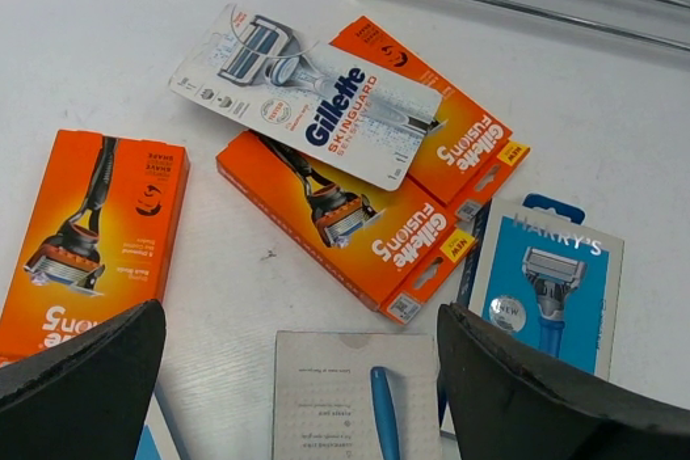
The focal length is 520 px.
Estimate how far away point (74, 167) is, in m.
0.390
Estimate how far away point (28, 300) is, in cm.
35.4
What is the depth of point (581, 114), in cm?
49.4
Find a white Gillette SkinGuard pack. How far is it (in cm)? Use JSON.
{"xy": [356, 115], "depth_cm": 40.6}
